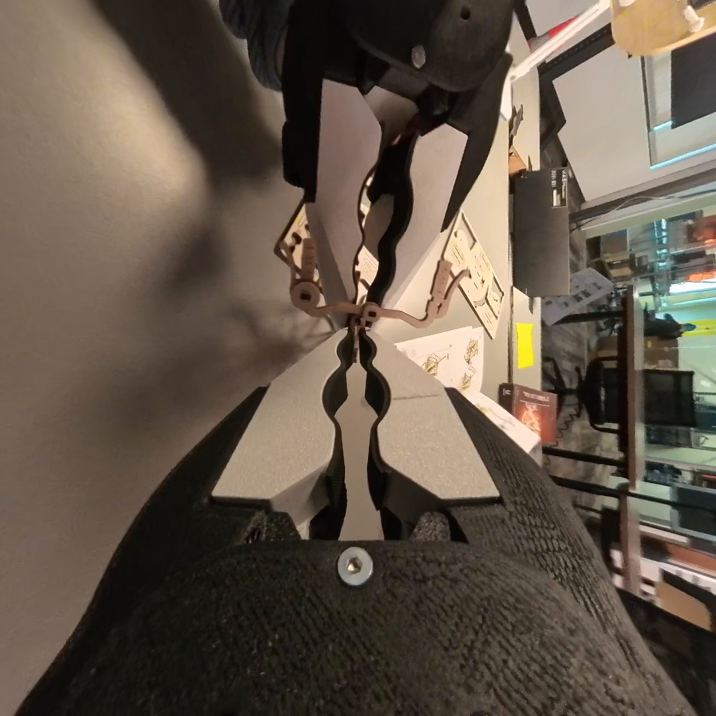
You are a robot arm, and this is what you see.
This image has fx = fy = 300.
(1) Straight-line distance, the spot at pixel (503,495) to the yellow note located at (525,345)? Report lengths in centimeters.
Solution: It's about 55.2 centimeters.
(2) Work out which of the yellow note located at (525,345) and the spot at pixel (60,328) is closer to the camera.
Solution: Looks like the spot at pixel (60,328).
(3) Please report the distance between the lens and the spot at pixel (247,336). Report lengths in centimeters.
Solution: 18.6 centimeters.
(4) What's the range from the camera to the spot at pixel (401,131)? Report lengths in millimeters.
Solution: Maybe 144 millimeters.
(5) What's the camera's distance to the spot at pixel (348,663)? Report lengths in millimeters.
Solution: 40 millimeters, roughly.
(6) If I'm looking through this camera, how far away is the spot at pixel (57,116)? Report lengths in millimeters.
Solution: Depth: 131 millimeters.
